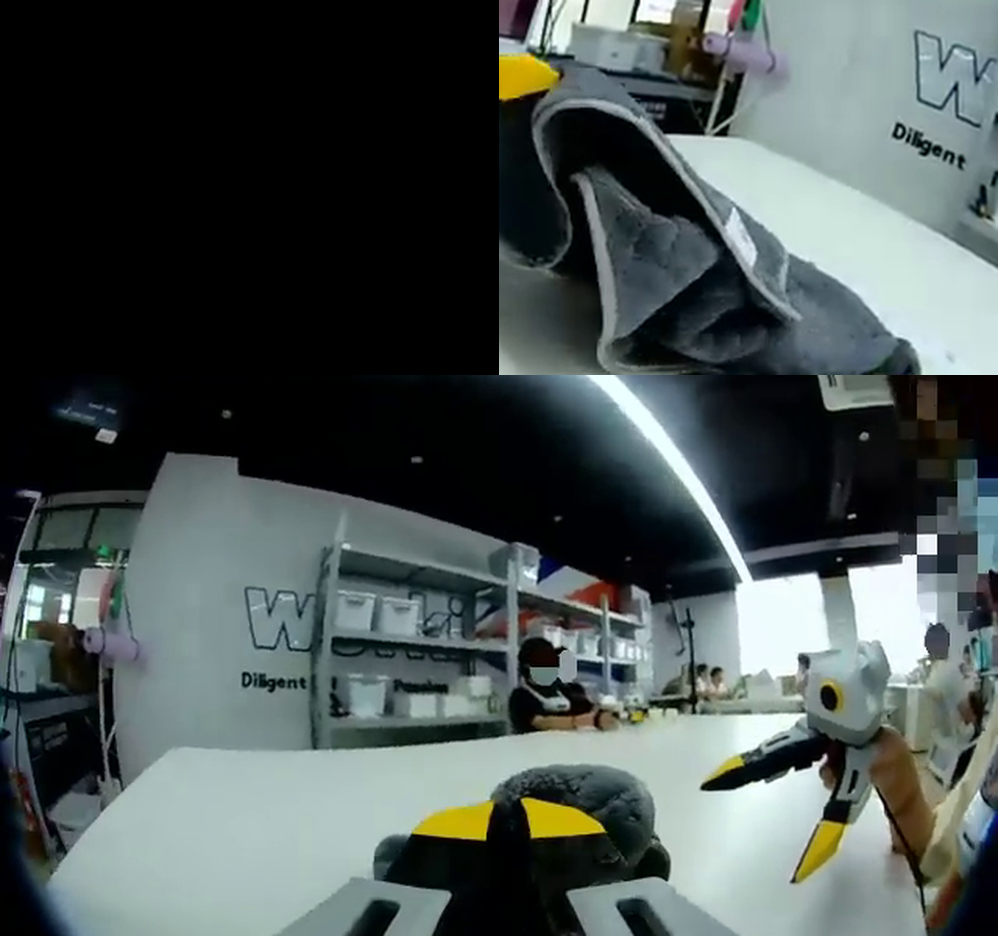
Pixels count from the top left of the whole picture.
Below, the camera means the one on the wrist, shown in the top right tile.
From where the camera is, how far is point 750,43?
2.34 m

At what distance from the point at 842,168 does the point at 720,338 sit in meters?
2.56

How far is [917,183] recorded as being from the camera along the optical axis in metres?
2.49

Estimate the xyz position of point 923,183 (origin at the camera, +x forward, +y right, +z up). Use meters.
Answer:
(2.474, 1.178, 0.035)

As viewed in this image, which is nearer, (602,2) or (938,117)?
(938,117)

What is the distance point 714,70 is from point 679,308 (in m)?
2.79

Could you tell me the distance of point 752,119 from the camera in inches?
111.78

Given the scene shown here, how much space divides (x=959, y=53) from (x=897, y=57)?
44.9cm

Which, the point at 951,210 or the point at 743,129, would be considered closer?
the point at 951,210

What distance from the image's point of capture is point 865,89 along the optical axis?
2.56 m

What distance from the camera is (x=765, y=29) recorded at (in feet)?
8.04

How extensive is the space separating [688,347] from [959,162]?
2558 mm

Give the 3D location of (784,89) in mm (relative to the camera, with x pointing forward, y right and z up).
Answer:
(2736, 271, 674)

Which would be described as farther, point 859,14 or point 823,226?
point 859,14

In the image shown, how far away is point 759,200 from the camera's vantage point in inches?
26.04

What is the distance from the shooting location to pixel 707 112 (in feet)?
9.21

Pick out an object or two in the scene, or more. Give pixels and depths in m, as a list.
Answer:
- dark grey towel (707, 283): 0.231 m

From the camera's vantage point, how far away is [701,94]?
2709 mm
